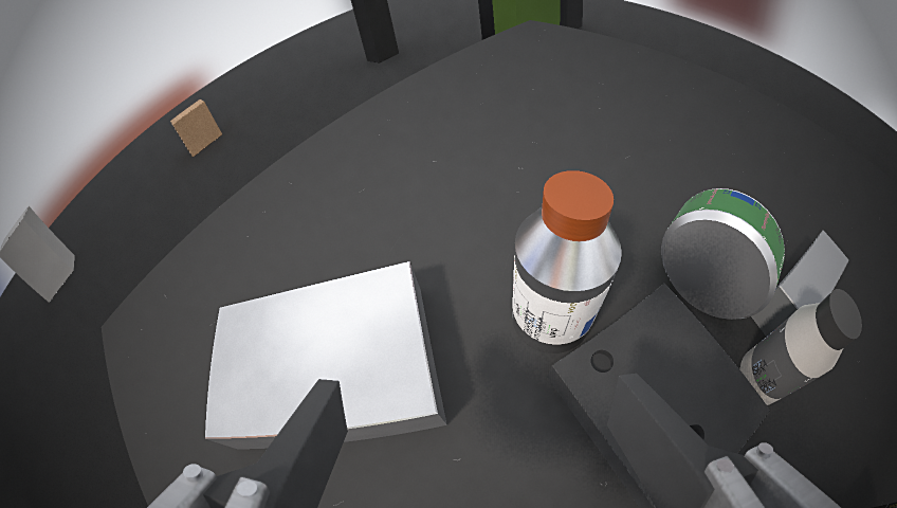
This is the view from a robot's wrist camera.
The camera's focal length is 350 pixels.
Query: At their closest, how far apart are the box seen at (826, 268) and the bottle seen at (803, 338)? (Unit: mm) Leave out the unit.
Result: 5
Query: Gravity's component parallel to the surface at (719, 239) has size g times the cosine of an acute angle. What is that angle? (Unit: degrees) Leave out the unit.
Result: 0
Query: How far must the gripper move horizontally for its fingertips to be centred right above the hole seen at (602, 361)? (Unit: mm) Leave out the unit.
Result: 75
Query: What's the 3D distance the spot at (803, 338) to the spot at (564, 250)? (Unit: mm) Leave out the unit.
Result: 150
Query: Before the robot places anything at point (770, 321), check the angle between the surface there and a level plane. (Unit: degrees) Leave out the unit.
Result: 90
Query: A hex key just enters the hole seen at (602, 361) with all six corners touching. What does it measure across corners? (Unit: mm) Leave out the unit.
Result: 14
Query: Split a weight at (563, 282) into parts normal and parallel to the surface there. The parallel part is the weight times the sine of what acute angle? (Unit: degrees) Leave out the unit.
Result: 58
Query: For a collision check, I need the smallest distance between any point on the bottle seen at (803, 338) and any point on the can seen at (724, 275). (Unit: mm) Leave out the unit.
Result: 16
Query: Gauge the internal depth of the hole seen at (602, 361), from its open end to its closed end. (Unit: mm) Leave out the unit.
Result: 6
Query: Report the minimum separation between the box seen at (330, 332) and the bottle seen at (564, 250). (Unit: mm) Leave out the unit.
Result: 54
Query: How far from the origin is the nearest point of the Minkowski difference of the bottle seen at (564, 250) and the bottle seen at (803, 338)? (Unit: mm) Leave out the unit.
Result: 117
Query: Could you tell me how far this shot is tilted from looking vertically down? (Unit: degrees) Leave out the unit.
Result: 38
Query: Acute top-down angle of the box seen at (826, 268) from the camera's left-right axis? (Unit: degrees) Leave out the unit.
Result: 23
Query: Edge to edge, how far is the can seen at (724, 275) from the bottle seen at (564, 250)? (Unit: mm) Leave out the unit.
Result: 54
